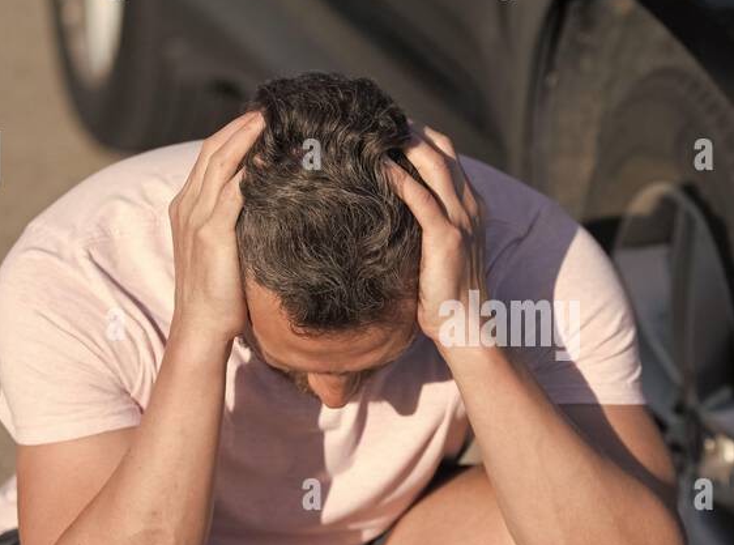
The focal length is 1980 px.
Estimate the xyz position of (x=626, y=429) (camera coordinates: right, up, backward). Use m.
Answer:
(0.34, -0.20, -2.57)

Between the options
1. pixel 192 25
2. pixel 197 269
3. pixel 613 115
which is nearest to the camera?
pixel 197 269

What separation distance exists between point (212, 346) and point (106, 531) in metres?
0.25

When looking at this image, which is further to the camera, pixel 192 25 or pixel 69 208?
pixel 192 25

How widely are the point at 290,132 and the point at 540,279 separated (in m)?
0.45

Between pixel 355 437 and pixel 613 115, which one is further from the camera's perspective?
pixel 613 115

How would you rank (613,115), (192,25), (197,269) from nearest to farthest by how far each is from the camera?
(197,269) → (613,115) → (192,25)

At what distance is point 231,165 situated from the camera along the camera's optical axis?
227cm

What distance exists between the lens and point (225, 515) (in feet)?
8.52

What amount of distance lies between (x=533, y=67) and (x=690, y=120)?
1.41ft

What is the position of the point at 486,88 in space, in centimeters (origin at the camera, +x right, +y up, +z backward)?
(21, 32, -351)

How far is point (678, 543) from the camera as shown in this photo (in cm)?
248

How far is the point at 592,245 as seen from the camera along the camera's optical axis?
2.60 metres

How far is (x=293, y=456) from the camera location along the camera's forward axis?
2590mm

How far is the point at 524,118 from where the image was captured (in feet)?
11.0

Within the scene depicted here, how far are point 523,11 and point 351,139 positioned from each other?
1157 mm

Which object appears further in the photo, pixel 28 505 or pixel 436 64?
pixel 436 64

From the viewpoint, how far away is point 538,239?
2556mm

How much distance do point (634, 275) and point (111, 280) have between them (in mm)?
1143

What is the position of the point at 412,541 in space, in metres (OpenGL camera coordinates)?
(0.06, -0.36, -2.65)

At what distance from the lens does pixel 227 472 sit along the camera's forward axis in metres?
2.58

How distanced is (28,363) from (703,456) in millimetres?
1263

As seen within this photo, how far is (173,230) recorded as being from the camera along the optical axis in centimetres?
237
